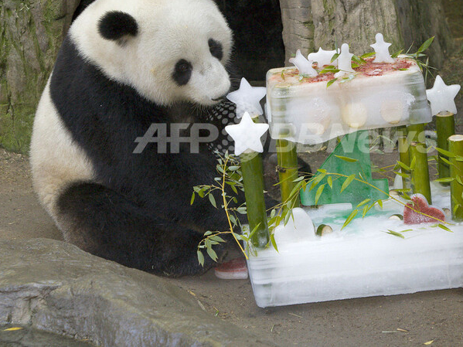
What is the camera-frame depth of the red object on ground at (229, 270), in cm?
331.1
